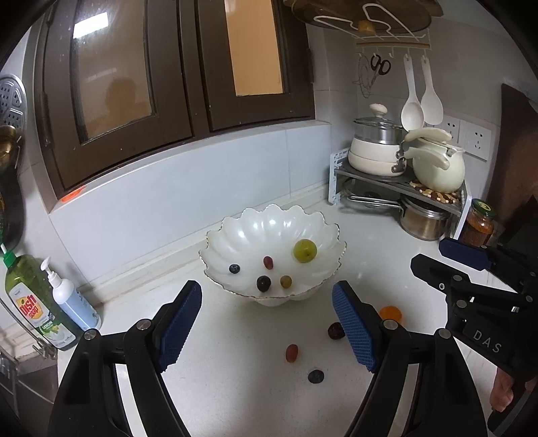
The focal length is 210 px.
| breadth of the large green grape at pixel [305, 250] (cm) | 5 |
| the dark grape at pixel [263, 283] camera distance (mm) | 364 |
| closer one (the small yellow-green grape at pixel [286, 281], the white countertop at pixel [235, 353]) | white countertop |
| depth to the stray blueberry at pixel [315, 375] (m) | 0.23 |
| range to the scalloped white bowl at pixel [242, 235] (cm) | 49 |
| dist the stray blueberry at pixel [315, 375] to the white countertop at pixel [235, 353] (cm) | 13 |
